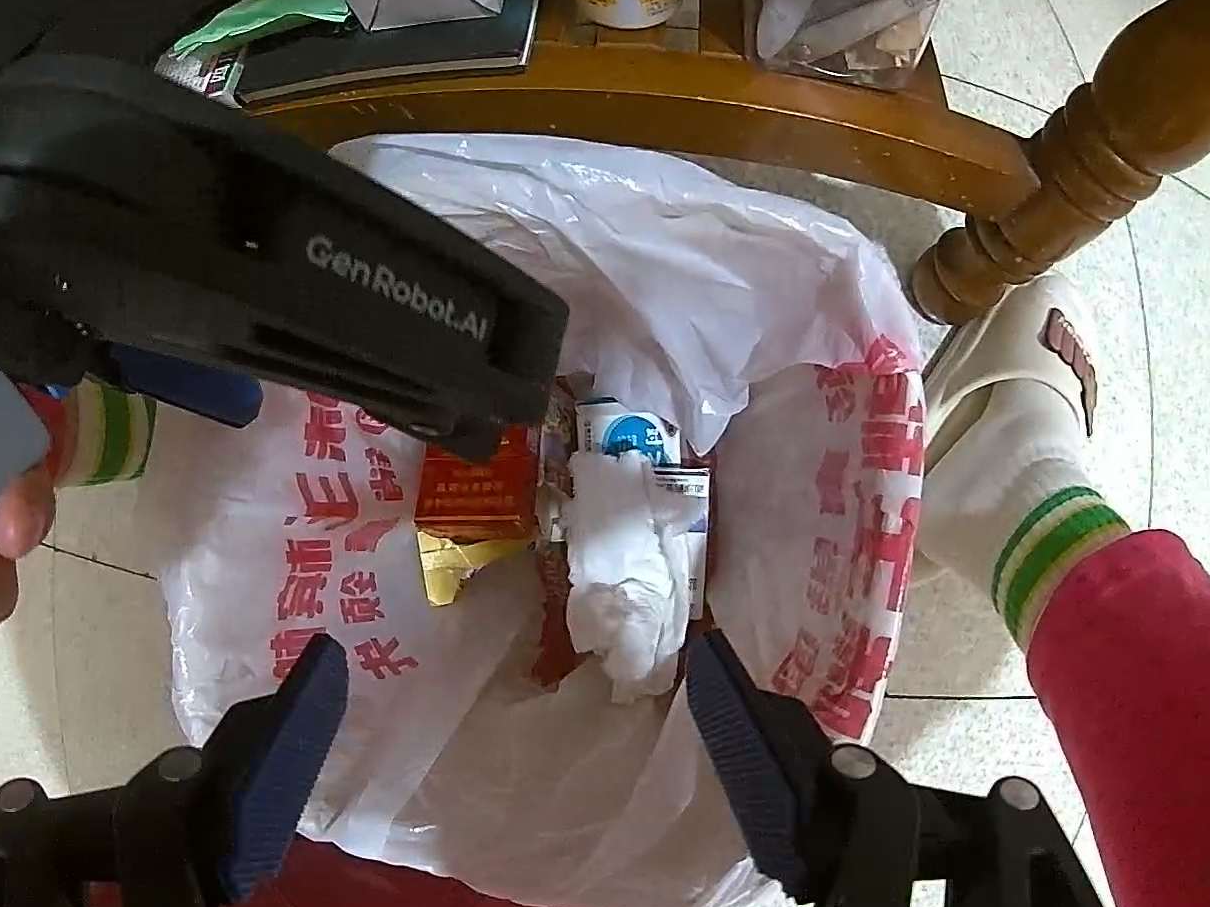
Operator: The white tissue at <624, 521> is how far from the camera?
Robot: 304 millimetres
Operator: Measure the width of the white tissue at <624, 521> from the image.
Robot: 61 millimetres
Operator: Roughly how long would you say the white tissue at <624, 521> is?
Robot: 114 millimetres
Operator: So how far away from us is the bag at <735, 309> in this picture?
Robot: 194 millimetres
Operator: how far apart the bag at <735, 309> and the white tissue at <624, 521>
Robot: 136 millimetres
